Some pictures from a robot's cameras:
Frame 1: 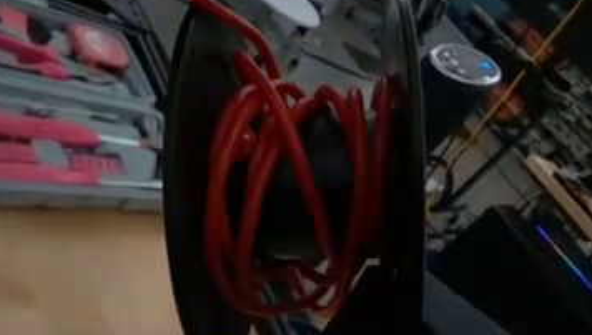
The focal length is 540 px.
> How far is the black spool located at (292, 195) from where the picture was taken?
Depth: 0.117 meters.
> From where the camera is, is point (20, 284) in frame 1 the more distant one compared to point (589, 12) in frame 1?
No.
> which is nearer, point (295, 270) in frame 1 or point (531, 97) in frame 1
I'd say point (295, 270) in frame 1.
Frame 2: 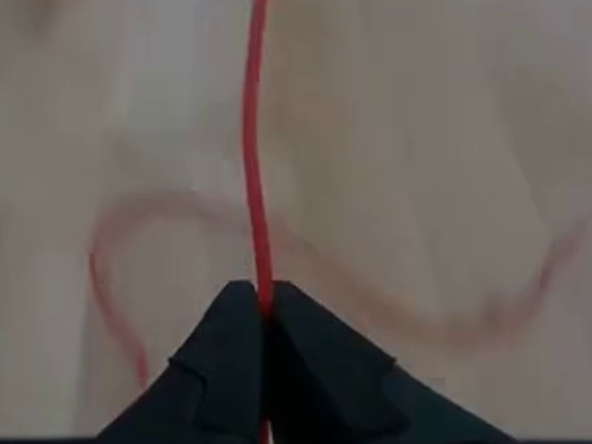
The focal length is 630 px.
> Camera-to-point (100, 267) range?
Somewhere near 0.243 meters.
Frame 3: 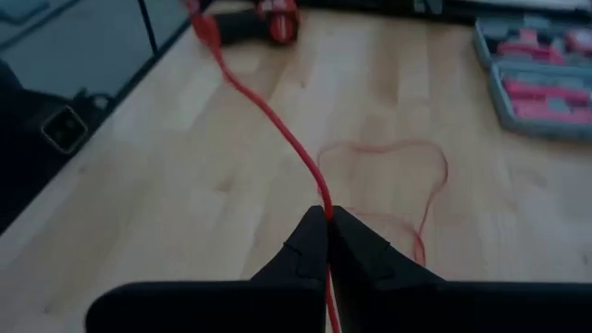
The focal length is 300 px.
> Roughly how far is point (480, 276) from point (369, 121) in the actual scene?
roughly 0.212 meters
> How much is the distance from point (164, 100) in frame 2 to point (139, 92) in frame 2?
Estimated: 0.016 meters.
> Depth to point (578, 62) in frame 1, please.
Around 2.281 meters.
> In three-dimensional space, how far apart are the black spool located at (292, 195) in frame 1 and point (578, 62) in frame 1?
roughly 2.535 meters
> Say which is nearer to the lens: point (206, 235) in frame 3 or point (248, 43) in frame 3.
Point (206, 235) in frame 3 is nearer.
